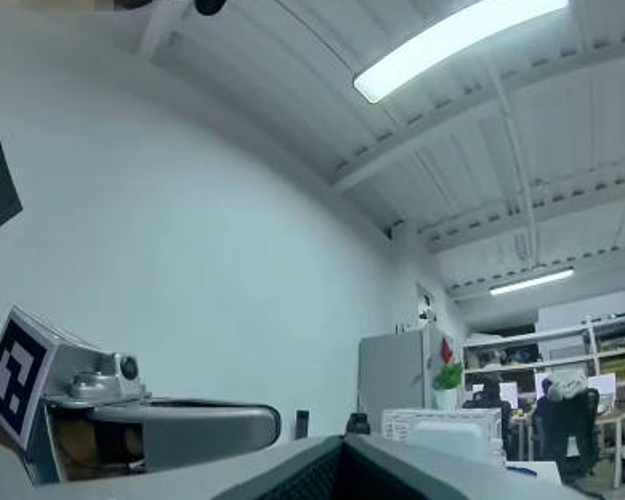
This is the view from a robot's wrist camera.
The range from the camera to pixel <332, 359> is 1.40 m.
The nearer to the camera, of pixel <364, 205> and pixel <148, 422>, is pixel <148, 422>.
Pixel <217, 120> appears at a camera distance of 1.50 m.
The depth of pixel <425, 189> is 2.14 m.
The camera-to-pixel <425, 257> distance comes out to 2.50 m.
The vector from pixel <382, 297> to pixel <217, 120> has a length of 1.81 m.
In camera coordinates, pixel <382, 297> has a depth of 2.02 m.
